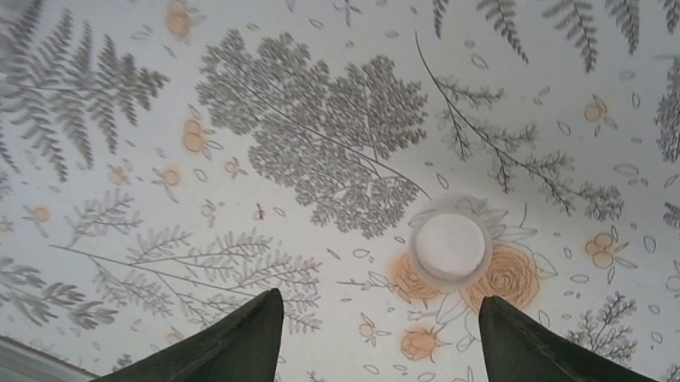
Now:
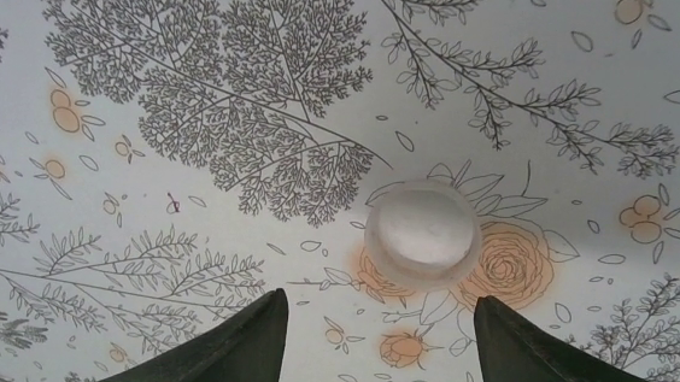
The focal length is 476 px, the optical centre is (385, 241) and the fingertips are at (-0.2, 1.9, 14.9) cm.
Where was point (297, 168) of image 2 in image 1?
[362, 193]
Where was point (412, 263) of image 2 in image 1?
[437, 271]
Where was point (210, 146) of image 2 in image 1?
[299, 171]
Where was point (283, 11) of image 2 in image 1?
[373, 88]
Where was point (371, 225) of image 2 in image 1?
[410, 240]
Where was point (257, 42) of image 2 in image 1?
[350, 105]
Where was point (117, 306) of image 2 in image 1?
[187, 294]
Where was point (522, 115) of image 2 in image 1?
[524, 171]
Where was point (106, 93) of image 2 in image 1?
[230, 127]
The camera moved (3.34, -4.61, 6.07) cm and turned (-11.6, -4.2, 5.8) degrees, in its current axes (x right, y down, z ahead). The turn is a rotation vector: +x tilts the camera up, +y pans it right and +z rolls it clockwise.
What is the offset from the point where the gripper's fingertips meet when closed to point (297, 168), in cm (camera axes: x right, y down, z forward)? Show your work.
Same point in image 1: (362, 193)
Lens distortion: small
Without the rotation = (362, 193) rotated by (11.6, 4.2, -5.8) degrees = (387, 93)
Parallax in x = 387 − 297 = 90 px
Pixels from centre = 387 − 385 = 2 px
Depth = (focal length × move right − pixels from centre × move ahead) ÷ parallax = (476 × 3.34 − 2 × 6.07) ÷ 90 = (1589.84 − 12.14) ÷ 90 = 1577.7 ÷ 90 = 17.5 cm
Right of the camera = (x − centre x) × depth ÷ focal length = (297 − 385) × 17.5 ÷ 476 = -3.2 cm
Down from the camera = (y − centre y) × depth ÷ focal length = (168 − 241) × 17.5 ÷ 476 = -2.7 cm
From the fingertips = (right, down, depth) − fingertips = (-3.2, -2.7, 17.5) − (-0.2, 1.9, 14.9) = (-3.0, -4.6, 2.6) cm
If I closed now, would that point be between the fingertips? no
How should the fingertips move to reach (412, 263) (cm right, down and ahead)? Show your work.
Same point in image 1: (437, 271)
Lens distortion: small
Without the rotation = (437, 271) rotated by (11.6, 4.2, -5.8) degrees = (471, 167)
Parallax in y = 167 − 263 = -96 px
Pixels from centre = 167 − 241 = -74 px
Depth = (focal length × move down − pixels from centre × move ahead) ÷ parallax = (476 × (-4.61) − (-74) × 6.07) ÷ (-96) = (-2194.36 − (-449.18)) ÷ (-96) = -1745.18 ÷ (-96) = 18.2 cm
Right of the camera = (x − centre x) × depth ÷ focal length = (412 − 385) × 18.2 ÷ 476 = 1.0 cm
Down from the camera = (y − centre y) × depth ÷ focal length = (263 − 241) × 18.2 ÷ 476 = 0.8 cm
From the fingertips = (right, down, depth) − fingertips = (1.0, 0.8, 18.2) − (-0.2, 1.9, 14.9) = (1.2, -1.1, 3.3) cm
If I closed now, would that point be between the fingertips? no
